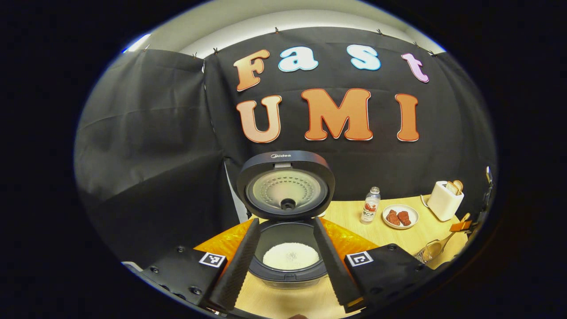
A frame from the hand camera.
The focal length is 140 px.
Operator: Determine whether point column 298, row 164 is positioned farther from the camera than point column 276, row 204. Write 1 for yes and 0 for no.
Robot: 0
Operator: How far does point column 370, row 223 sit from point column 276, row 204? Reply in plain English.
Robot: 46.8 centimetres
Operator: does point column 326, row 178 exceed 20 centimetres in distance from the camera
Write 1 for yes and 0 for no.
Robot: 1
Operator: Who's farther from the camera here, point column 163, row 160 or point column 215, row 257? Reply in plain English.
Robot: The farther one is point column 163, row 160.
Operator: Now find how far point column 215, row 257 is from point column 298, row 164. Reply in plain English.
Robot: Around 22.3 centimetres, point to point.
